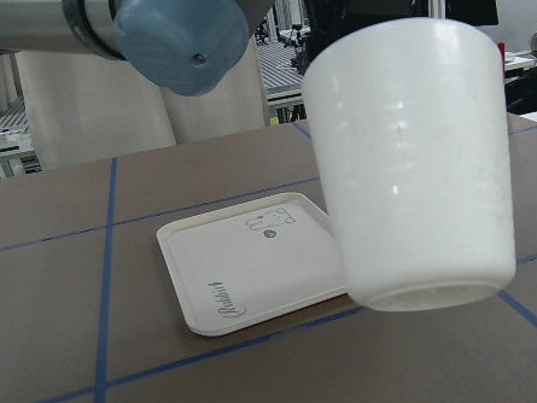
In this photo, the way the white cup must go, left or right, to reach the tray at [254, 262] is left.
Considering only the image's vertical axis, the way the white cup lies from the tray at [254, 262] is up.
Against the white cup, in depth from the camera, the tray at [254, 262] is farther.
